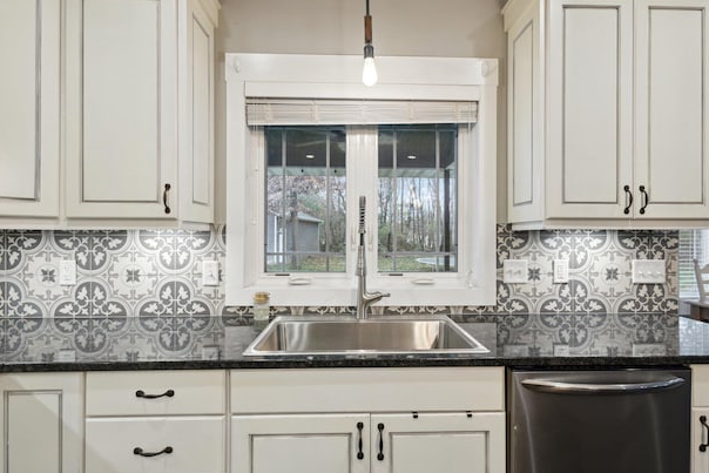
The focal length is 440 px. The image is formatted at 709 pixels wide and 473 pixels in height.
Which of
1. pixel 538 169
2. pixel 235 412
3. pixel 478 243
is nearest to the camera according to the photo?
pixel 235 412

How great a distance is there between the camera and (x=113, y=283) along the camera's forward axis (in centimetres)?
201

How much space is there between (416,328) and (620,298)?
1019 millimetres

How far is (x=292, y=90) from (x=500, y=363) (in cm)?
145

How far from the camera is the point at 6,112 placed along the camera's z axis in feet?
5.06

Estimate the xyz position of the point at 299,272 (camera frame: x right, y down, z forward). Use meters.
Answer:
(-0.27, 0.18, 2.18)

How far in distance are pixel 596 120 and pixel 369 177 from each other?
1.00m

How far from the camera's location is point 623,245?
2.07 metres

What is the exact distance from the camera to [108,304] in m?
2.02

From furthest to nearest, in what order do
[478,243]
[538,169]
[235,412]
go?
[478,243]
[538,169]
[235,412]

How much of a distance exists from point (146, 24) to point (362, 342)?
1.54 metres

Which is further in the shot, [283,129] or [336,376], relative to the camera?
[283,129]

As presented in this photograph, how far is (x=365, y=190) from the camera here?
7.04 feet

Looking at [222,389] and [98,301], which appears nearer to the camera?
[222,389]

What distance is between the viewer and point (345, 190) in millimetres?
2158

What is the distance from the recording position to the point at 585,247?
2.07 meters

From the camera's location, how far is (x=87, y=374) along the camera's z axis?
4.60 feet

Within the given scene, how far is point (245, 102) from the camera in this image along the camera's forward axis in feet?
6.66

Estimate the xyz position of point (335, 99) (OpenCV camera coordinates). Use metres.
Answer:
(-0.09, -0.64, 2.03)

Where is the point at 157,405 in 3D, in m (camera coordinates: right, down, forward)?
(-0.63, 0.54, 1.41)

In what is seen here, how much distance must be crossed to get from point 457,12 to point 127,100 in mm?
1508

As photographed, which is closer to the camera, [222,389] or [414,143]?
[222,389]

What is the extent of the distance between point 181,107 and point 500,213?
147cm
